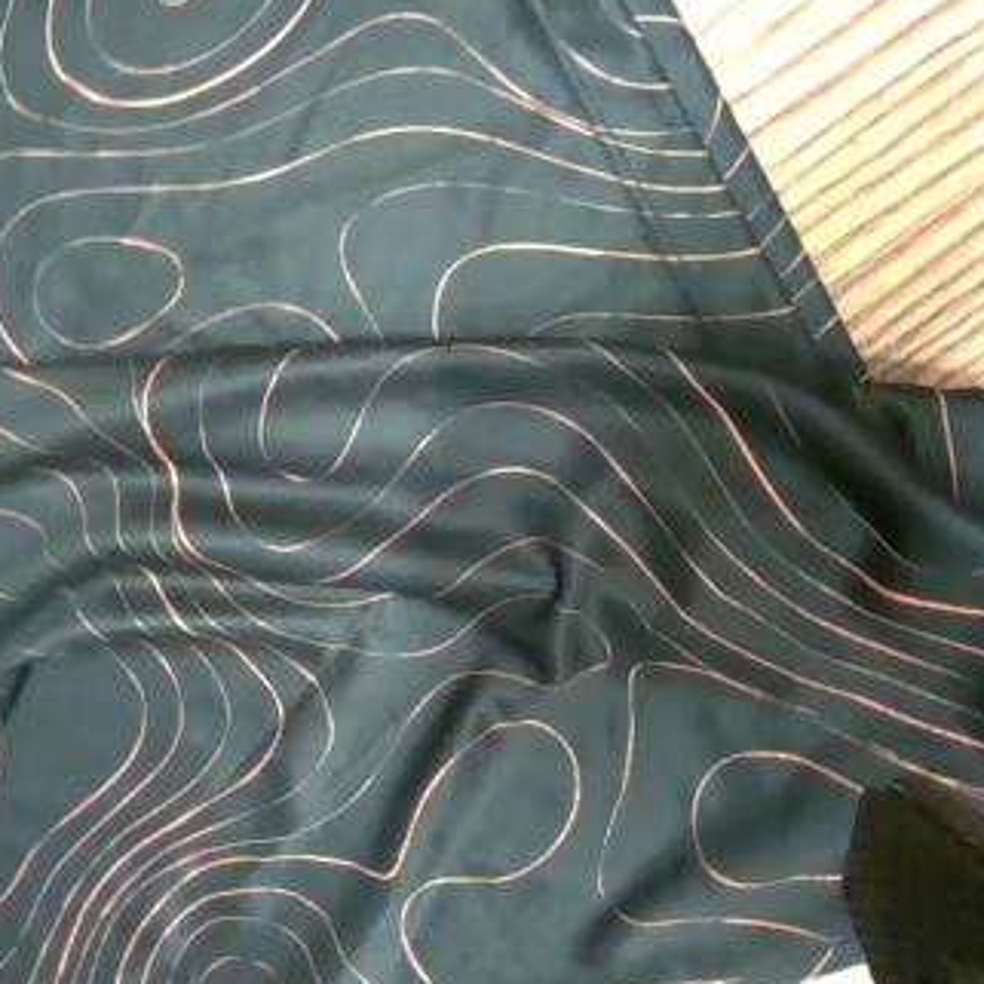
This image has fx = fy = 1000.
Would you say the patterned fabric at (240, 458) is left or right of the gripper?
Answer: left
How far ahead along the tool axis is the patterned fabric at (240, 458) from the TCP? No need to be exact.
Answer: roughly 17 cm
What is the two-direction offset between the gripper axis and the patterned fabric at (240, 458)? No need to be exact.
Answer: left: 4 cm / down: 4 cm
